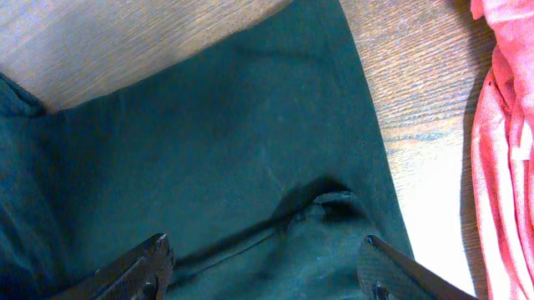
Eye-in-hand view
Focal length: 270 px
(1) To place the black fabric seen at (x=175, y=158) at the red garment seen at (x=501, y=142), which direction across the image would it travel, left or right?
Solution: right
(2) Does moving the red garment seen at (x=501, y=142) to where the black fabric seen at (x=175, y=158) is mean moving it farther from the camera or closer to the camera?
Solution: farther
